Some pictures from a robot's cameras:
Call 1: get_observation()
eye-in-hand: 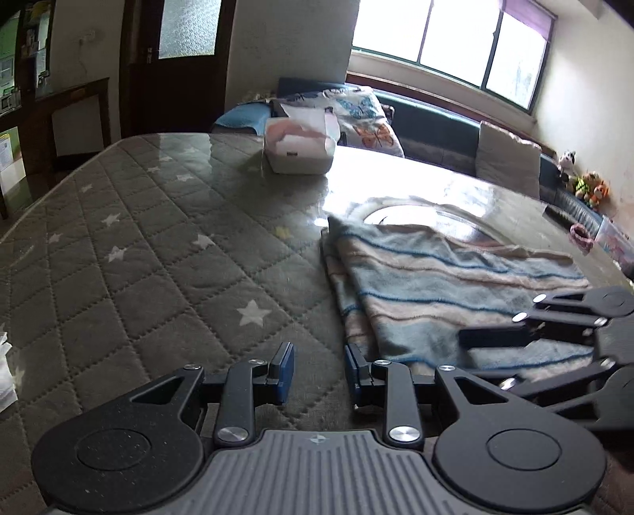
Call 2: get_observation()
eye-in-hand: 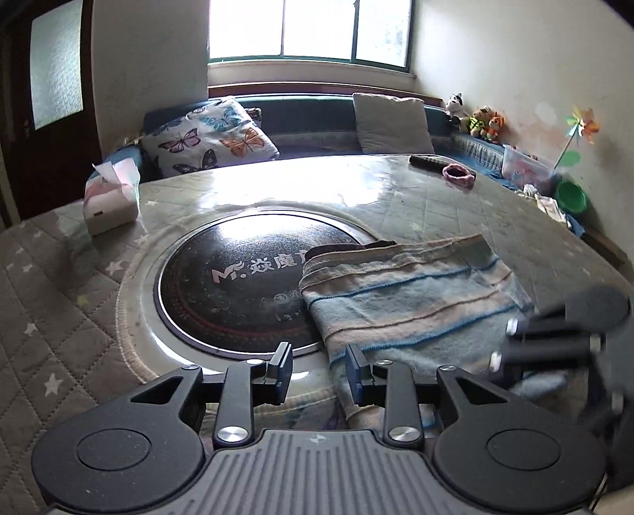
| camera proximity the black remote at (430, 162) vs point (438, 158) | the black remote at (430, 162) |
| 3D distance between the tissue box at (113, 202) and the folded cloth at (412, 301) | 16.0 inches |
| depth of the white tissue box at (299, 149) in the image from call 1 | 15.1 inches |
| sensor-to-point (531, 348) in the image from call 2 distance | 5.5 inches |
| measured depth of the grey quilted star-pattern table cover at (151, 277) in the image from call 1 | 8.6 inches |
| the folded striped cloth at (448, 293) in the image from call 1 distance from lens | 9.7 inches |
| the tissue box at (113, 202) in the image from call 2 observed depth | 13.3 inches |
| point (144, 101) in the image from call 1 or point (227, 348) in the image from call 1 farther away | point (144, 101) in the image from call 1 |
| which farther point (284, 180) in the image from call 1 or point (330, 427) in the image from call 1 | point (284, 180) in the image from call 1 |
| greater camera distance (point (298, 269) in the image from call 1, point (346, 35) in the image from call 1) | point (346, 35) in the image from call 1 |
